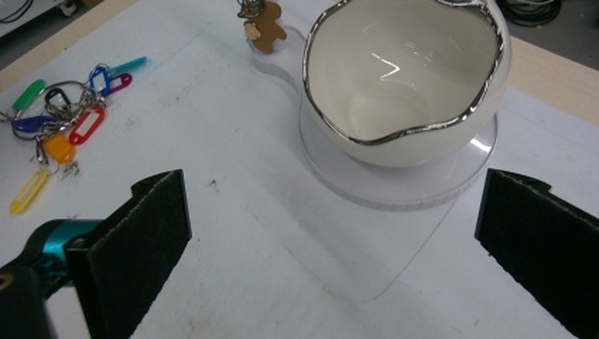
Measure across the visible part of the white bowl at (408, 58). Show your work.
True span ≈ 12.3 cm
Edges: (304, 83), (506, 83)
Apparent span = 506 − 304 = 202 px
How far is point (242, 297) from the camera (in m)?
0.230
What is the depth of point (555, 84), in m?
0.282
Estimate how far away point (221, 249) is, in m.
0.248
